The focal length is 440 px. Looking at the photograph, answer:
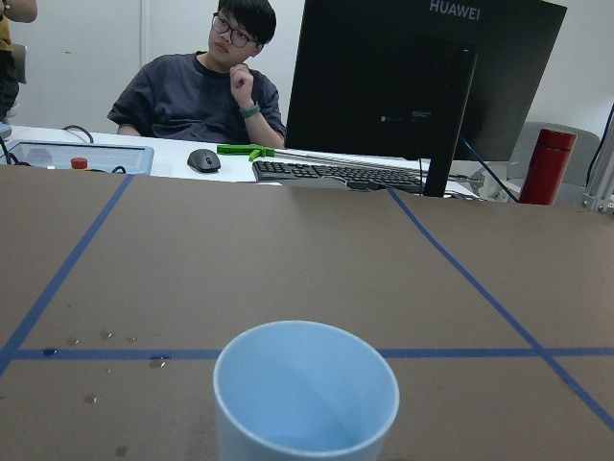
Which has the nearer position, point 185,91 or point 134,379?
point 134,379

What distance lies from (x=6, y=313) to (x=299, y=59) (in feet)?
1.808

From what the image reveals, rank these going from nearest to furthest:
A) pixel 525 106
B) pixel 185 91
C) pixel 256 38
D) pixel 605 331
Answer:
pixel 605 331, pixel 525 106, pixel 256 38, pixel 185 91

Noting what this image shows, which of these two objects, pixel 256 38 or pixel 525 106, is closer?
pixel 525 106

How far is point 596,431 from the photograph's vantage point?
29.5cm

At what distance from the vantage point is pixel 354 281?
441mm

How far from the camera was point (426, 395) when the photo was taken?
1.007ft

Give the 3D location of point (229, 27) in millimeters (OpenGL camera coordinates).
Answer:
(-214, 555, -1219)

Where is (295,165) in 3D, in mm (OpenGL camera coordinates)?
(-29, 160, -1119)

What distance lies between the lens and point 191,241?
47.9cm

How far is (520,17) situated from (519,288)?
1.855 feet

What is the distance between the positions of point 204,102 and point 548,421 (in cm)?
125.9

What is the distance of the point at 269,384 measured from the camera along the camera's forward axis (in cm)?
22.3

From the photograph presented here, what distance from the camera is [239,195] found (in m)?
0.633

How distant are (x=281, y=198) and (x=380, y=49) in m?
0.316

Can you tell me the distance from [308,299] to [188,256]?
13.4 cm

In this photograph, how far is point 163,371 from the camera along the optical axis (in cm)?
29.6

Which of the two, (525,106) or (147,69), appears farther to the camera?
(147,69)

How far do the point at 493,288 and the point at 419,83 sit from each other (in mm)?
454

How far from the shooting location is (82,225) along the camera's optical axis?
0.484 metres

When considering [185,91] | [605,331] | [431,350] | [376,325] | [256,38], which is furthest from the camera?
[185,91]

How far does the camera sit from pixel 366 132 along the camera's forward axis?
800mm

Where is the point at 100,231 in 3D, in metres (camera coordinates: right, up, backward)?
(-0.222, -0.003, -0.475)
